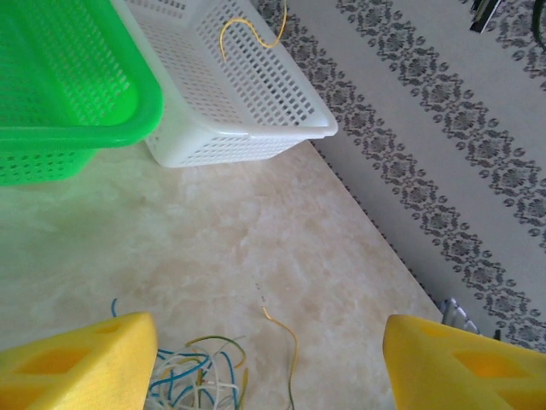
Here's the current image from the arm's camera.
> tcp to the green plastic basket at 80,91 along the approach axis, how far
0.244 m
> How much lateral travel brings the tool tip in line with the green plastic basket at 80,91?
left: 0.171 m
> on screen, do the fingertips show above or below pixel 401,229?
below
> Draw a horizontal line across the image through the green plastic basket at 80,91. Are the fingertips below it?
yes
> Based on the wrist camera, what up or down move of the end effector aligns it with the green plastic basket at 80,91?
up: 0.034 m
